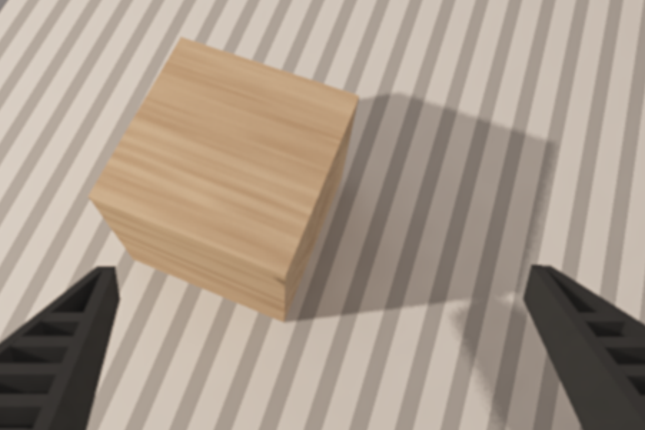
Question: Calculate the tool-frame translation, excluding approach, that aligns the gripper with the block at (228, 175). Give it in m. Digits only. Count right and up as positive.
Answer: [-0.020, 0.005]

Question: State whether the point at (195, 136) appears left or right of the gripper.
Answer: left

Question: How far does the hand have to reach forward to get level with the block at (228, 175)? Give it in m. Digits only.
Answer: 0.034

Question: Side offset from my fingertips to the point at (642, 142)? Give it in m. Digits only. Use signs: + is right.
Answer: 0.113

Question: How far in the gripper's pointing direction does the point at (642, 142) lie beyond the fingertips? Give it in m. Digits only.
Answer: 0.089

Question: Robot, how far up or down in your own frame do you need to shift to line up with the point at (195, 136)? Give it in m. Digits only. Count up as positive.
Answer: 0.010

Question: Ignoring left-right and up-down, how far ahead of the fingers along the gripper's axis is the point at (195, 136)? Give it in m. Digits only.
Answer: 0.042

